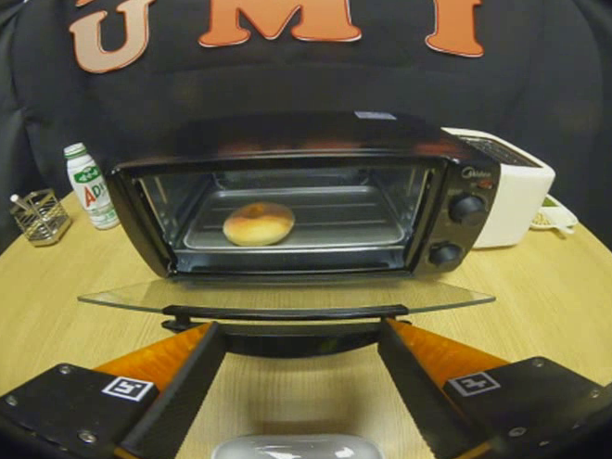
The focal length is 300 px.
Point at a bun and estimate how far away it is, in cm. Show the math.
Position in the image: (259, 223)
Edge pixels: (223, 224), (294, 224)
Apparent span = 294 - 223 = 71 px
True span ≈ 7.8 cm
Distance = focal length · true span / apparent span = 300 · 7.8 / 71 = 33.0 cm
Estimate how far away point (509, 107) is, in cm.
61.5
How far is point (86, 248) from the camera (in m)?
0.44
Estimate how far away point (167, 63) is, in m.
0.61
